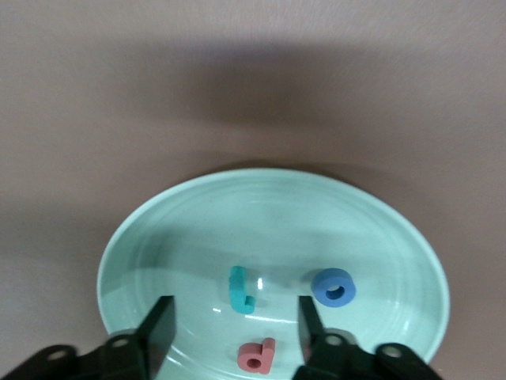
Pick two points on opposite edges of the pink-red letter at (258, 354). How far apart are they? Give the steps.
Actual size ≈ 2.5 cm
Endpoints: (238, 352), (273, 357)
Apparent size = √((273 − 238)² + (357 − 352)²) = 35 px
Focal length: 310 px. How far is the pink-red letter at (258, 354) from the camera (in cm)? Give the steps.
Distance = focal length × actual size / apparent size = 310 × 2.5 / 35 = 22.1 cm
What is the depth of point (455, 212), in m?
0.165
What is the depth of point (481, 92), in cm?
13.8
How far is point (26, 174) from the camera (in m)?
0.173
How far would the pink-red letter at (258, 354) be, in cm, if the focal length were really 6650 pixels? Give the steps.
Distance = focal length × actual size / apparent size = 6650 × 2.5 / 35 = 475.0 cm
